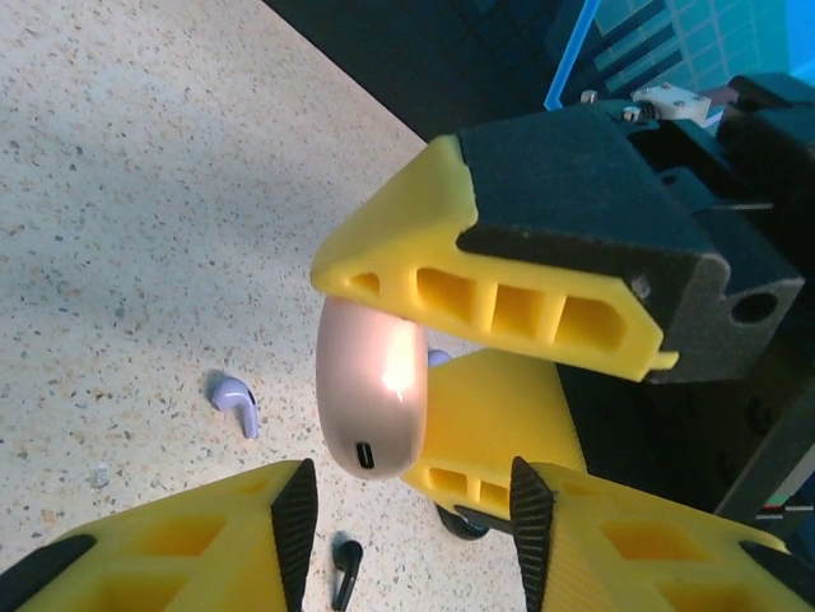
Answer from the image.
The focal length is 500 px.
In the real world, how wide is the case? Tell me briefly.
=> The case is approximately 22 mm in width.
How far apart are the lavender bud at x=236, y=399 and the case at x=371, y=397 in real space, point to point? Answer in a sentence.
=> The straight-line distance between the lavender bud and the case is 161 mm.
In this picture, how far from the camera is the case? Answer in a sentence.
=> In this image, the depth of the case is roughly 93 mm.
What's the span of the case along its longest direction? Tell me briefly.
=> The longest side of the case is approximately 35 mm.
